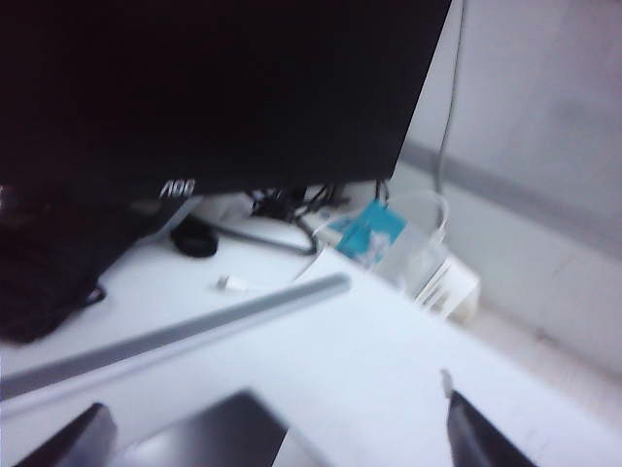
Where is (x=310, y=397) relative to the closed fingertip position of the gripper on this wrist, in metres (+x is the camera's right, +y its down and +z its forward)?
(0.004, 0.064, 0.182)

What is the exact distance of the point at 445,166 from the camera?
631 millimetres

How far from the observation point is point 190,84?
248mm

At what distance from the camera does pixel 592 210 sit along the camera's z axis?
525mm

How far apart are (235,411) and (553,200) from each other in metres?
0.48

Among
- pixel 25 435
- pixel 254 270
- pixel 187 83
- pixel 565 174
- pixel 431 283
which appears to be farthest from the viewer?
pixel 565 174

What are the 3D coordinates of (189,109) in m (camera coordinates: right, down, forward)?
(-0.076, -0.073, 0.258)

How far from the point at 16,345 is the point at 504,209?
54.8 centimetres

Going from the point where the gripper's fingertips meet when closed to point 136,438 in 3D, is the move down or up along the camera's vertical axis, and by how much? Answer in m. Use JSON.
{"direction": "down", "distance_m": 0.062}

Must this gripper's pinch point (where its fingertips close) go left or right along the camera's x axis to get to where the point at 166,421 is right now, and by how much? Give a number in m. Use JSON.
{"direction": "left", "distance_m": 0.071}

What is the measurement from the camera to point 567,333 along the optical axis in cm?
56.1

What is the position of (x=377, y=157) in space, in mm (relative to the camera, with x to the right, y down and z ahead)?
(58, -77, 438)

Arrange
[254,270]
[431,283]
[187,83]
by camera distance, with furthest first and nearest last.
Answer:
[431,283] > [254,270] > [187,83]

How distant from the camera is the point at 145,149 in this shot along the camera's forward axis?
25.1 cm

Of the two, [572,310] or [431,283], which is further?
[572,310]

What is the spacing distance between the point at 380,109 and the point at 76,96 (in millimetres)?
253

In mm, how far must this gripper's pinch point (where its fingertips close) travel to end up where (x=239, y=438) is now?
154

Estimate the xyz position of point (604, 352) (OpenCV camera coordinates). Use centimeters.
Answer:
(34.6, 14.3, 53.6)

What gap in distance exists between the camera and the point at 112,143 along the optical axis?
0.768 ft

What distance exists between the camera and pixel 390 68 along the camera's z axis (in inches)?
14.52

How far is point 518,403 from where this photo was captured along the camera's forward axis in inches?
13.27

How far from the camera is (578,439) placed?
320 millimetres

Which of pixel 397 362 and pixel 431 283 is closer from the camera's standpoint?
pixel 397 362

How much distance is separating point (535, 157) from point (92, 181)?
51.1 centimetres

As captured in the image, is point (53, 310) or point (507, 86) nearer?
point (53, 310)

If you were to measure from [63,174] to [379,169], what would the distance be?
0.30 metres

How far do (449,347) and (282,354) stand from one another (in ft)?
0.51
